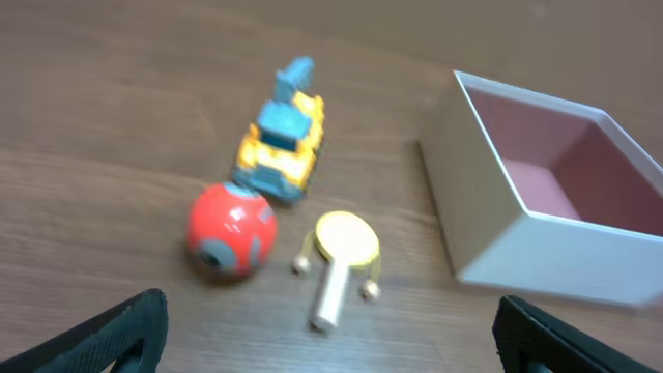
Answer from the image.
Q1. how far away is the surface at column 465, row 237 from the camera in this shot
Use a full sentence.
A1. The surface at column 465, row 237 is at a depth of 11.1 in.

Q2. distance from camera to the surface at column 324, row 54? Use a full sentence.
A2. In camera coordinates, the surface at column 324, row 54 has a depth of 20.0 in.

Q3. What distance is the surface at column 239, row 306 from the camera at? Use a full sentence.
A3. The z-distance from the camera to the surface at column 239, row 306 is 8.7 in.

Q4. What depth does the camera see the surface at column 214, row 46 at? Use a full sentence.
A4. The photo places the surface at column 214, row 46 at a depth of 17.4 in.

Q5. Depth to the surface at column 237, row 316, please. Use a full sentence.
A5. The estimated depth of the surface at column 237, row 316 from the camera is 8.5 in.

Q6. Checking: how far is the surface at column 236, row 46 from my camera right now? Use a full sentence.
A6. Relative to the camera, the surface at column 236, row 46 sits at a depth of 18.0 in.

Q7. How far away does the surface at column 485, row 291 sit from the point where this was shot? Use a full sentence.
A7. Relative to the camera, the surface at column 485, row 291 sits at a depth of 11.1 in.

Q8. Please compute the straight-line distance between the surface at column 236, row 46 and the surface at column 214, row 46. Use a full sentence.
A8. A straight line from the surface at column 236, row 46 to the surface at column 214, row 46 would be 1.2 in long.

